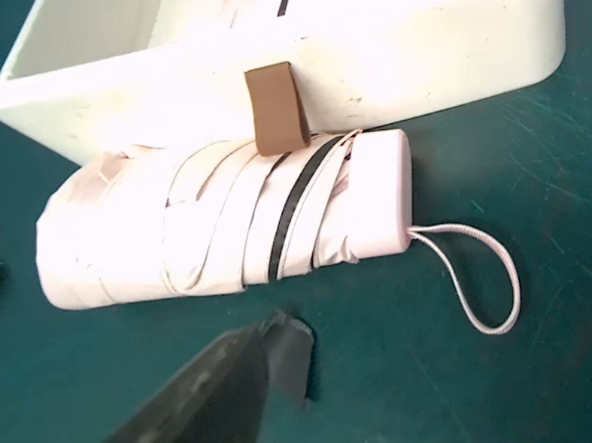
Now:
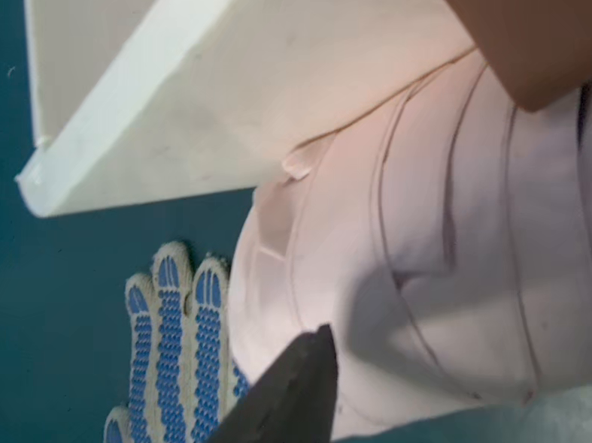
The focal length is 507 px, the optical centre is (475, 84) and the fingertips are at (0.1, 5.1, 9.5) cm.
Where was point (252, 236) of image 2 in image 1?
[91, 170]
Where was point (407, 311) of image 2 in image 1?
[163, 219]
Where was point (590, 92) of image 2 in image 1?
[283, 158]
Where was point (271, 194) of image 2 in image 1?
[112, 158]
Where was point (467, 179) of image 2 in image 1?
[220, 174]
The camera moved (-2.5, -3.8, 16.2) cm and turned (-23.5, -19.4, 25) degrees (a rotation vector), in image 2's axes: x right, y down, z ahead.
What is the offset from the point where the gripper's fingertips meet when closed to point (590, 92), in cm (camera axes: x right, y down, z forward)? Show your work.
Same point in image 1: (283, 158)
Lens distortion: small
Corrected for the turn = (283, 158) rotated by (23.5, 19.4, -25) degrees = (462, -12)
Shift in x = 462 - 590 = -128 px
Pixels from centre = 462 - 475 = -13 px
Depth = (focal length · move right - pixels from centre · move ahead) / shift = (507 · (-2.5) - (-13) · 16.2) / (-128) = (-1267.5 - (-210.6)) / (-128) = -1056.9 / (-128) = 8.3 cm
Right of the camera = (x - centre x) · depth / focal length = (590 - 475) · 8.3 / 507 = 1.9 cm
Down from the camera = (y - centre y) · depth / focal length = (92 - 84) · 8.3 / 507 = 0.1 cm
From the fingertips = (right, down, depth) - fingertips = (1.9, 0.1, 8.3) - (0.1, 5.1, 9.5) = (1.8, -5.0, -1.2) cm
Would closing now pinch that exact spot? no
